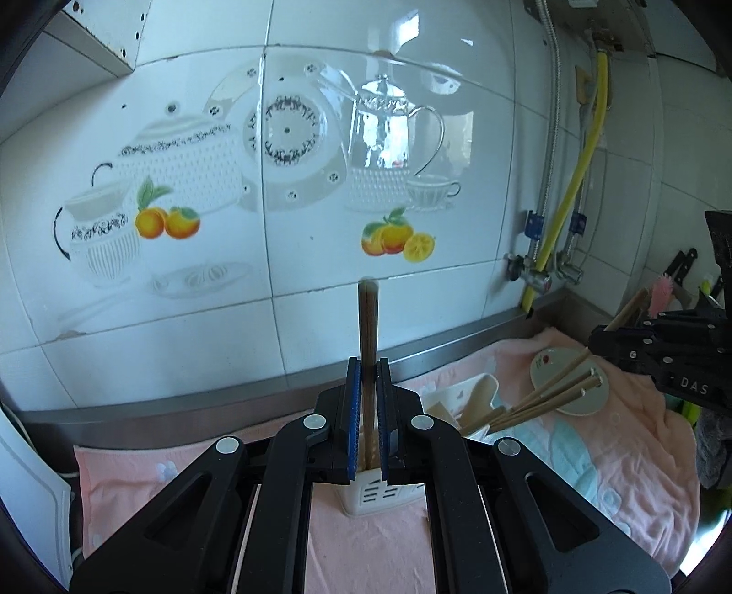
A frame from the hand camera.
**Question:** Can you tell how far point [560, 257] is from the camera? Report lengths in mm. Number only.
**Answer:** 448

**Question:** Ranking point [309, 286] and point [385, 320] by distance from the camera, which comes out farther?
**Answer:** point [385, 320]

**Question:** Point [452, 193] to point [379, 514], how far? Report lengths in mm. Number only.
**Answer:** 401

